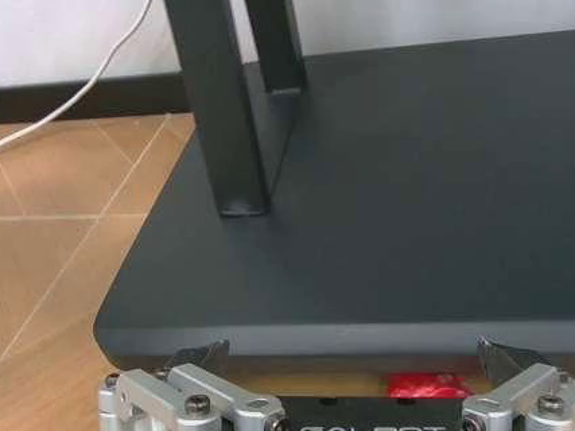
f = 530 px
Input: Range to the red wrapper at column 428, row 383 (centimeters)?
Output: 33.3
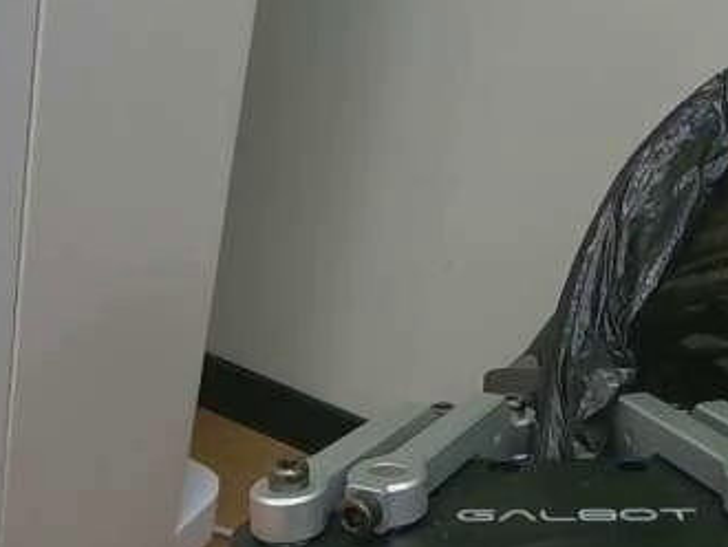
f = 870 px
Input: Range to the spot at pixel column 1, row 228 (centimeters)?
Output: 38.8
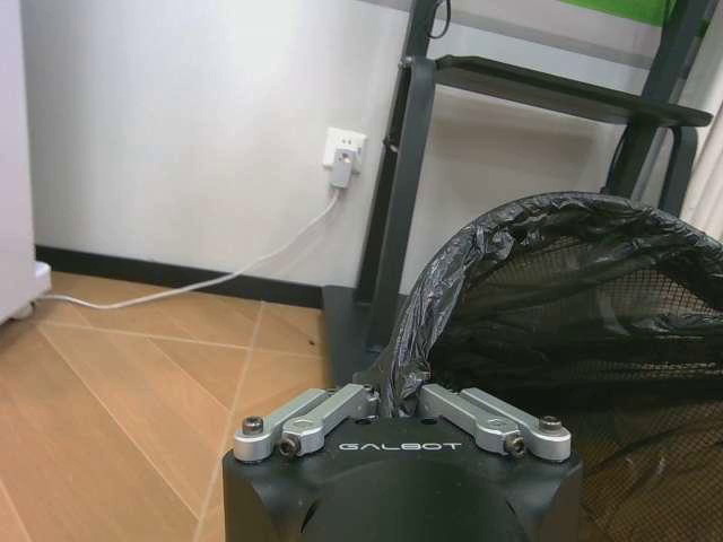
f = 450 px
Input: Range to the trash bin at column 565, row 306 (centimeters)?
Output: 25.0
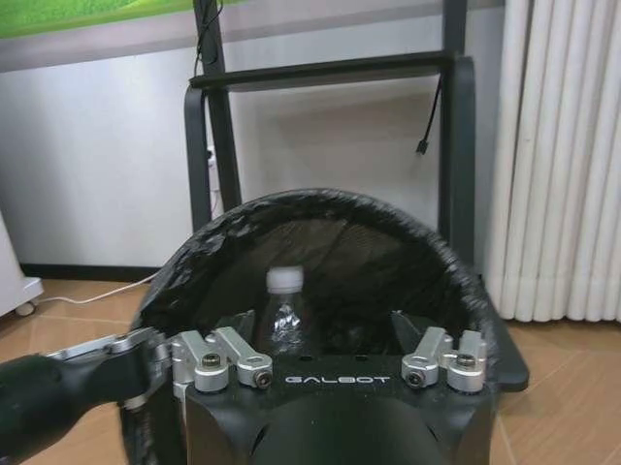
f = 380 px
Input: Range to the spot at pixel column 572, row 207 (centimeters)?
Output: 76.7
